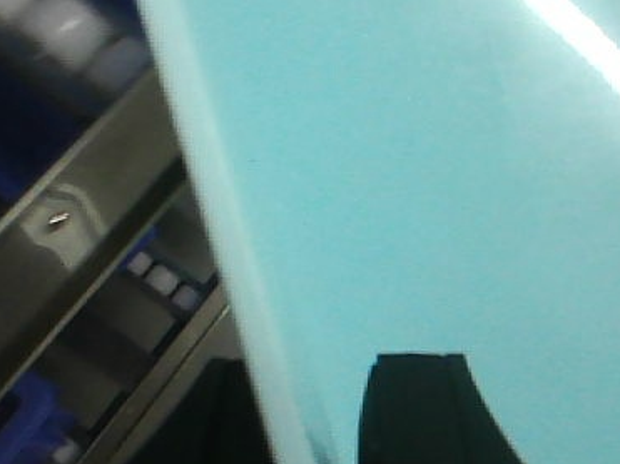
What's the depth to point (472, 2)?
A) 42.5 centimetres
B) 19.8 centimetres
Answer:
B) 19.8 centimetres
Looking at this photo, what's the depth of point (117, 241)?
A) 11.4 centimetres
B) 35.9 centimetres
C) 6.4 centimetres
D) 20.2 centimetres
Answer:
B) 35.9 centimetres
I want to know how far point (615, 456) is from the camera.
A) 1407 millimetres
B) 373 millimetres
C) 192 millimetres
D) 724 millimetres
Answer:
C) 192 millimetres
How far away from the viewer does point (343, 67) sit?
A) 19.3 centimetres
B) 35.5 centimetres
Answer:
A) 19.3 centimetres
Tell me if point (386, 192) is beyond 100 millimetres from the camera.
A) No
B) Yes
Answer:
B) Yes
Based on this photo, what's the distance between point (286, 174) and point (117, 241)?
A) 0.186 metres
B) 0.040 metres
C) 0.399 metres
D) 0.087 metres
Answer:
A) 0.186 metres
